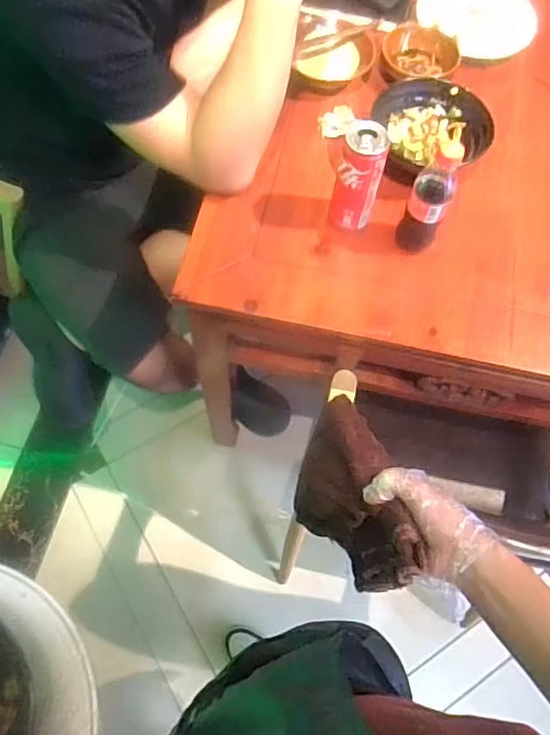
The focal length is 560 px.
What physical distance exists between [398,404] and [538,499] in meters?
0.297

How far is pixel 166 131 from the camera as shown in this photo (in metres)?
0.728

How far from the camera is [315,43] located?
0.886 m

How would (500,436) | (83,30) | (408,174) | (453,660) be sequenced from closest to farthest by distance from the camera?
1. (83,30)
2. (408,174)
3. (500,436)
4. (453,660)

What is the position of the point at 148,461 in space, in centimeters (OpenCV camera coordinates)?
(-31.6, 23.3, 139.3)

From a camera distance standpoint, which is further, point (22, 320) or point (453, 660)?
point (453, 660)

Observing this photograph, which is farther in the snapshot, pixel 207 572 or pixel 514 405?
pixel 207 572

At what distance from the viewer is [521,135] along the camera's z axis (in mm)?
878

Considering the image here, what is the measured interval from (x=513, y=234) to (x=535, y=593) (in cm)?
55.4

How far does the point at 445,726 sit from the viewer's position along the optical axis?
0.244 meters

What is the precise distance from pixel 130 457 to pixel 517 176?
1.037 m

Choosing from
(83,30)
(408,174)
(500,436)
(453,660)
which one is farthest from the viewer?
(453,660)

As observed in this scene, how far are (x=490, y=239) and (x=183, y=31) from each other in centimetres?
56.5

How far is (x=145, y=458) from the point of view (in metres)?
1.393

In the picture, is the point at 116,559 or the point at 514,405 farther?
the point at 116,559

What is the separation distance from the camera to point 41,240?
0.986 m

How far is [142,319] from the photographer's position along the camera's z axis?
1.013 meters

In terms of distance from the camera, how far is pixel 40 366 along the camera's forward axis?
3.636ft

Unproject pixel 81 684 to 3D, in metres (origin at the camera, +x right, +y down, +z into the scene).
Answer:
(-0.139, 0.228, 0.400)

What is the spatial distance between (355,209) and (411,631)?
3.092ft

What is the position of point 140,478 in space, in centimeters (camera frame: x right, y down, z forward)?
(-33.2, 27.4, 138.2)

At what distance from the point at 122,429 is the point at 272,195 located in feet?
2.660

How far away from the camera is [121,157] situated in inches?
37.98
